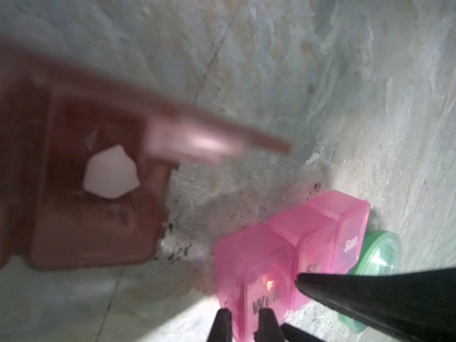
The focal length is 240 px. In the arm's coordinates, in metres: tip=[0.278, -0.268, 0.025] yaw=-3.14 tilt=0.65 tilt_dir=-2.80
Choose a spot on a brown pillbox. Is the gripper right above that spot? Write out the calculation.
Brown pillbox: at (72, 205)
Spot straight below the gripper: (242, 314)
Error right in the picture ≈ -0.048 m
Error up in the picture ≈ 0.049 m
Picture right, in the arm's axes = (cos(yaw), sin(yaw)) = (cos(-3.14), sin(-3.14)) = (-1.000, -0.002)
Picture up, in the arm's axes = (-sin(yaw), cos(yaw)) = (0.002, -1.000)
Move = error right * picture right + error up * picture up = -0.048 * (-1.000, -0.002) + 0.049 * (0.002, -1.000) = (0.048, -0.049) m
New position = tip + move = (0.278, -0.268) + (0.048, -0.049) = (0.326, -0.317) m
Length of the move = sqrt(0.048^2 + (-0.049)^2) = 0.069 m
Lined up (within 0.02 m)? 0.069 >= 0.02, so no
